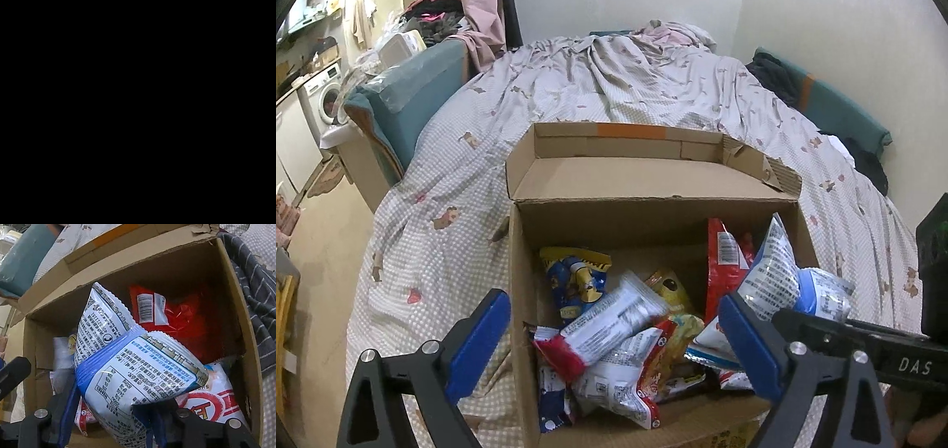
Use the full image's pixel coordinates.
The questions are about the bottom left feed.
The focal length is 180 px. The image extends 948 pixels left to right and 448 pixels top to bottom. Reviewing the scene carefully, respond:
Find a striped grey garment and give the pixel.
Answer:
(266, 315)

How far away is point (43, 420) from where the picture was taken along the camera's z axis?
0.218ft

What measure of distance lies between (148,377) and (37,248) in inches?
28.34

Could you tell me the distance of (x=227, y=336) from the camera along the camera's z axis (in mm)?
195

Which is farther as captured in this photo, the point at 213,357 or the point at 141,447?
the point at 213,357

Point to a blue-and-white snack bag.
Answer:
[132, 370]

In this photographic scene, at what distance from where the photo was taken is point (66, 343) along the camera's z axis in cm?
25.9

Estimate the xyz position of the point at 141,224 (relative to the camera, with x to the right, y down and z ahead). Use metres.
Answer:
(0.014, -0.201, 0.279)

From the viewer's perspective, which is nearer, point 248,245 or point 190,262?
point 190,262

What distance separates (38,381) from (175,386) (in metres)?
0.235

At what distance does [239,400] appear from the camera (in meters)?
0.150

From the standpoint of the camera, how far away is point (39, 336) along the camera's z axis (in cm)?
25.2

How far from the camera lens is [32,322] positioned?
24.4 cm

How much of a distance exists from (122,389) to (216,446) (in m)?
0.056

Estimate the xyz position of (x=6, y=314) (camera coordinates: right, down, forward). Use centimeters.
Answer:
(-192.8, -32.7, 211.5)

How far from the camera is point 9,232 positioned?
0.544 m

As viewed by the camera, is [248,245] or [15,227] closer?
[248,245]

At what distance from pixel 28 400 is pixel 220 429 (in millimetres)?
244

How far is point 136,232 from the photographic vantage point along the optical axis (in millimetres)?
291
